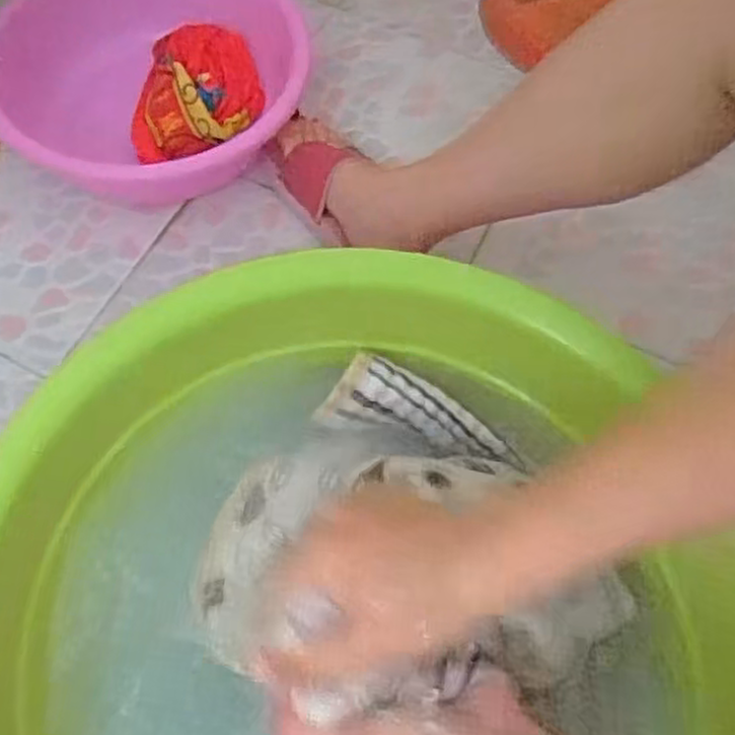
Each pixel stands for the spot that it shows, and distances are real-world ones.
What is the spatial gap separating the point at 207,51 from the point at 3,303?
350 millimetres

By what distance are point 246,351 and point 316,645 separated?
24.0 cm

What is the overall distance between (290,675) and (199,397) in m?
0.227

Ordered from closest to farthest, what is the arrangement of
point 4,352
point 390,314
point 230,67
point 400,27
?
1. point 390,314
2. point 4,352
3. point 230,67
4. point 400,27

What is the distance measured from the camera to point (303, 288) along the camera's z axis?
1.747 ft

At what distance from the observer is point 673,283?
0.807 meters

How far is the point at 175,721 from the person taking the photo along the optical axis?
0.478 meters

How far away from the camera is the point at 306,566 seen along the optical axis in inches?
14.51

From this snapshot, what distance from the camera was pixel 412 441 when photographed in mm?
582

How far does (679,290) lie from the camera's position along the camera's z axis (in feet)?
2.631

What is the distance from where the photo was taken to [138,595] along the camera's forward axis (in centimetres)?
50.0

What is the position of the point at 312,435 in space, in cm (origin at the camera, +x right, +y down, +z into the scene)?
(-4.2, 5.0, 57.1)

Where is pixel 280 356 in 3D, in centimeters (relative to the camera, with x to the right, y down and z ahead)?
(-6.5, -0.9, 55.6)

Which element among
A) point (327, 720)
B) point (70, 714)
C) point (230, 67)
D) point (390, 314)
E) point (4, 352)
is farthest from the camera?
point (230, 67)

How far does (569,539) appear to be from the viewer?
1.165ft

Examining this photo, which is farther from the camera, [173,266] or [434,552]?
[173,266]

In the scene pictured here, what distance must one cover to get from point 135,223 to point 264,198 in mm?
138

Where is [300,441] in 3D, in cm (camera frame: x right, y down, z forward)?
(-5.1, 5.4, 56.8)

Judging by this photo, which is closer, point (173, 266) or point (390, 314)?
point (390, 314)

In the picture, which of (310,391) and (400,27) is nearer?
(310,391)

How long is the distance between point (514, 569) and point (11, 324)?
54.1cm

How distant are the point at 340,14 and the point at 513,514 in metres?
0.756

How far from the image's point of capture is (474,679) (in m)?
0.391
